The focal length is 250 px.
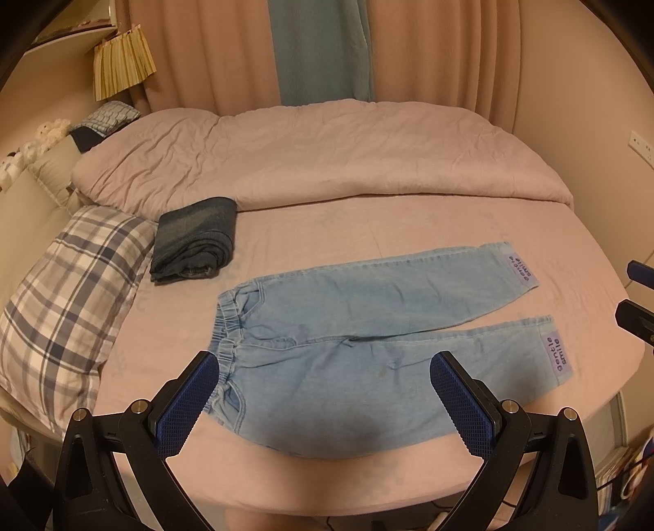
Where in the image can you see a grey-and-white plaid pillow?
(69,294)

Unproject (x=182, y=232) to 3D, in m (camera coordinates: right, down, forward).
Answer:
(-0.334, -0.109, 0.516)

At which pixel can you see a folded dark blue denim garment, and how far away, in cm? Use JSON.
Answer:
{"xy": [196, 241], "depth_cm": 48.6}

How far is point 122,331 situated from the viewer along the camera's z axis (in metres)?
0.443

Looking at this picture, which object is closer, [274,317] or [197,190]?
[274,317]

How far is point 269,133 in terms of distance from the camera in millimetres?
883

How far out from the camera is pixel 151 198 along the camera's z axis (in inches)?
24.35

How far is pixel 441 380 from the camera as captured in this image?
0.096m

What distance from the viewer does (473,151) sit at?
2.246 ft

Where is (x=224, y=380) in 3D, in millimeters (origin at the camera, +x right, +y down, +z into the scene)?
(-165, 163, 367)

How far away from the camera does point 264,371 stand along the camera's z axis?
1.250 feet

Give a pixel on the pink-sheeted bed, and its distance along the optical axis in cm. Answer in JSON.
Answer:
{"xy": [368, 228], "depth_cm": 58.0}

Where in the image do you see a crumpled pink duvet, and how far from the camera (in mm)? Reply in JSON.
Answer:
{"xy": [319, 155], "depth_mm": 690}

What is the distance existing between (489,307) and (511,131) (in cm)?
153.5

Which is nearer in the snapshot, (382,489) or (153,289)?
(382,489)

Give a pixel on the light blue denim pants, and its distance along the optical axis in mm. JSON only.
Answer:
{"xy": [368, 339], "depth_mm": 405}

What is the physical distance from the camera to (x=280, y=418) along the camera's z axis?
0.331 meters

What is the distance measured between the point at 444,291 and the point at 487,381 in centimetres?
19.1

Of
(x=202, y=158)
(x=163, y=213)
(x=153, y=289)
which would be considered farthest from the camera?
(x=202, y=158)

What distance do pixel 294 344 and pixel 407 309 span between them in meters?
0.204

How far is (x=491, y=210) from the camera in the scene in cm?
60.3

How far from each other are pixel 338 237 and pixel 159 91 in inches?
55.73
